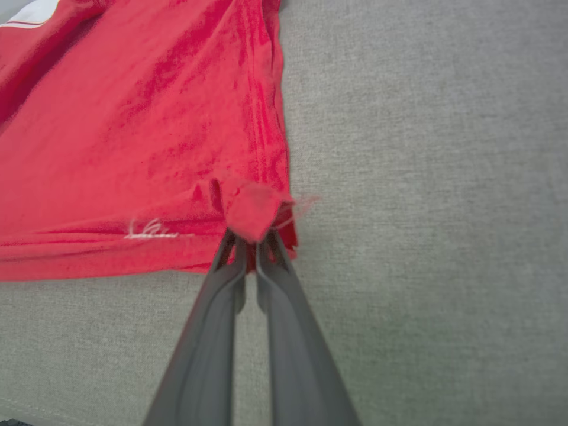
- the spot at pixel (167,339) z distance from camera: 14.7 centimeters
- range to the small white logo at (152,230): 15.3 centimeters
- greater camera distance (the spot at pixel (384,30), the spot at pixel (12,63)): the spot at pixel (12,63)
- Distance (the spot at pixel (384,30), the spot at pixel (12,63)): 30.4 centimeters
- the spot at pixel (322,148) camera distance: 16.0 centimeters
- shallower of the spot at pixel (36,228) and the spot at pixel (74,99): the spot at pixel (36,228)
